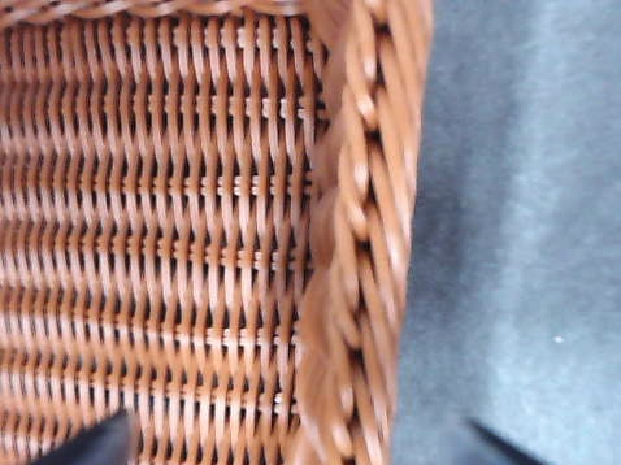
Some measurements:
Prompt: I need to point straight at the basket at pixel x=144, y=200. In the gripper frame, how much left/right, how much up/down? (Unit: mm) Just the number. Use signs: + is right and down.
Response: [-50, -37]

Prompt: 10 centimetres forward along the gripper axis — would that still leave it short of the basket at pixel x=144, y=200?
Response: No

